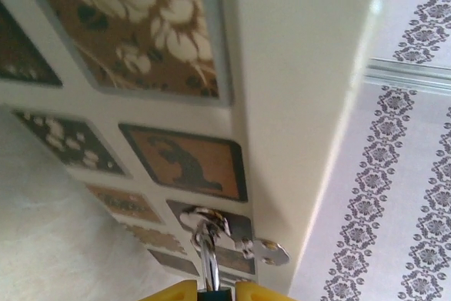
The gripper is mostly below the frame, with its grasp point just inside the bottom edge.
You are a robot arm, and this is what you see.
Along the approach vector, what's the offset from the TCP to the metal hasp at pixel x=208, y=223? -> About 0.6 inches, forward only.
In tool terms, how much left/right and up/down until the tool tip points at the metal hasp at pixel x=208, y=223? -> Roughly 0.1 inches left and 0.7 inches up.
